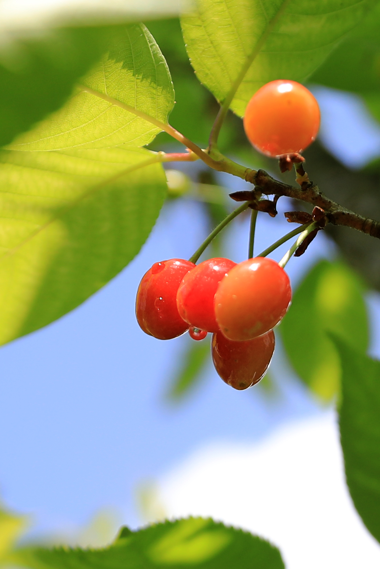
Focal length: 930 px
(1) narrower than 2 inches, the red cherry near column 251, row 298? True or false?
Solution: true
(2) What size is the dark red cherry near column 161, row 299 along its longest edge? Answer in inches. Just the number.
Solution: 0.8
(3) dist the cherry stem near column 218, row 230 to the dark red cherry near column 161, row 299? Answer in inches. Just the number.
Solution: 1.0
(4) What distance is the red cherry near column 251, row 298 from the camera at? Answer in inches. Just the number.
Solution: 8.6
